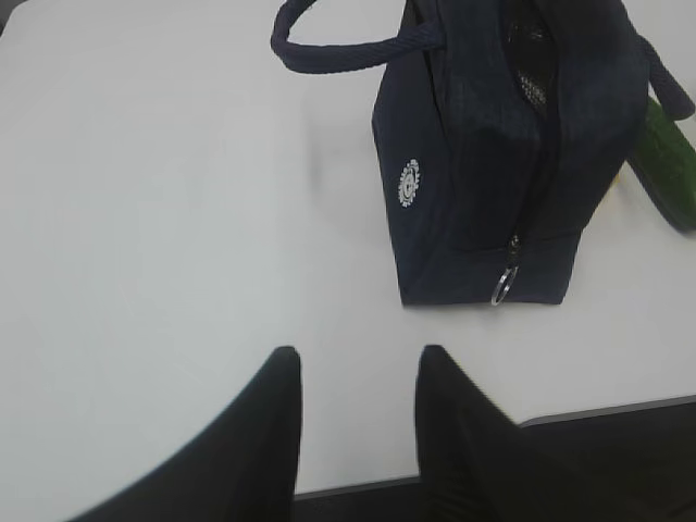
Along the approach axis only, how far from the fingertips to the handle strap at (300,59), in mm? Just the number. 251
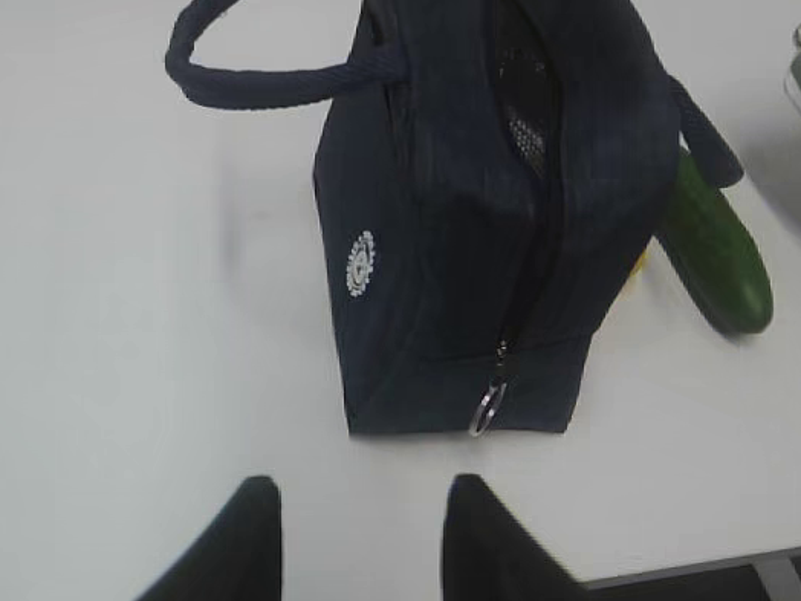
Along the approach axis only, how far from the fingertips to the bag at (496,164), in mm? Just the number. 195
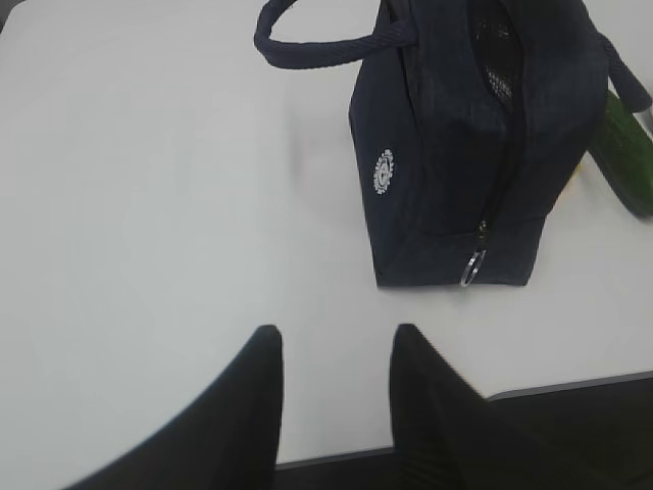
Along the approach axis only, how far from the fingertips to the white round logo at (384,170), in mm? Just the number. 280
